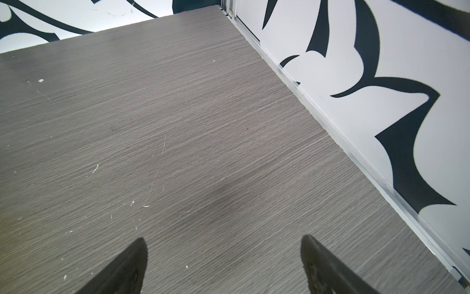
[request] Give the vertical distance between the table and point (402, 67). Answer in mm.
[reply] It's 88 millimetres up.
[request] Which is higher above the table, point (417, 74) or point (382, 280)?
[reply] Point (417, 74) is higher.
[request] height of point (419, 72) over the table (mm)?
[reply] It's 92 millimetres up.
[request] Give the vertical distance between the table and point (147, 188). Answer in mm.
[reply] It's 0 millimetres up.
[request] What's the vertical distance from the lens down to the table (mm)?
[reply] The camera is at 210 millimetres.
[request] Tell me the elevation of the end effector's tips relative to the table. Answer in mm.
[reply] The tips are 103 millimetres up.
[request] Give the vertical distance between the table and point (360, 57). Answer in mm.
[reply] It's 71 millimetres up.
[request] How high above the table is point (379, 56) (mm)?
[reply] Its height is 84 millimetres.
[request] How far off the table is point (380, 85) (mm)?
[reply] Its height is 60 millimetres.
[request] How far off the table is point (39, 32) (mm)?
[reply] Its height is 15 millimetres.
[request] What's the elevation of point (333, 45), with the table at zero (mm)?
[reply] Its height is 62 millimetres.
